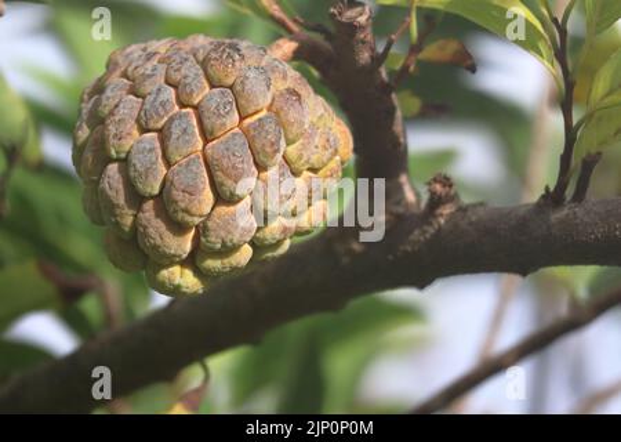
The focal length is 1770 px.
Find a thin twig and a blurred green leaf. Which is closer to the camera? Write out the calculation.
Thin twig: pixel (566, 115), depth ≈ 51.3 cm
Blurred green leaf: pixel (318, 355), depth ≈ 70.8 cm
Comparison: 51.3 < 70.8
Closer: thin twig
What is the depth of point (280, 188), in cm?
49.4
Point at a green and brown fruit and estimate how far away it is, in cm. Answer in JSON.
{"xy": [200, 158], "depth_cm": 48.9}
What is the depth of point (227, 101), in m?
0.491
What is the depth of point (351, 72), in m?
0.521
